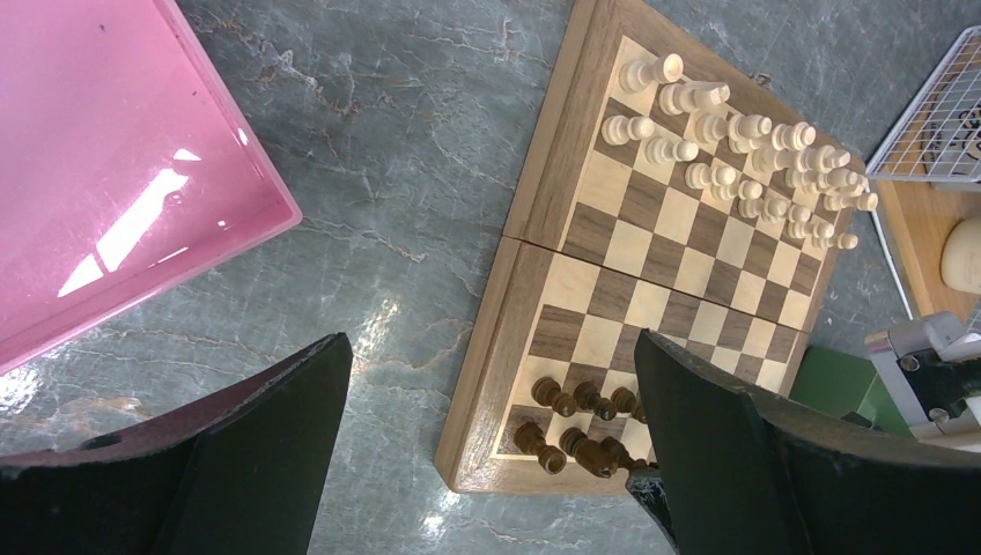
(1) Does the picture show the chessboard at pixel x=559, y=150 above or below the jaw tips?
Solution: Above
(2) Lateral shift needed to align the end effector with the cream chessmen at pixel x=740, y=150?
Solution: Right by 0.157 metres
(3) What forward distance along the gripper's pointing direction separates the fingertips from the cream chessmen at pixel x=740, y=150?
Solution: 0.183 metres
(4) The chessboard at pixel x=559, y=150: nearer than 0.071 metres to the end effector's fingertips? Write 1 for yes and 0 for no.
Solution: 0
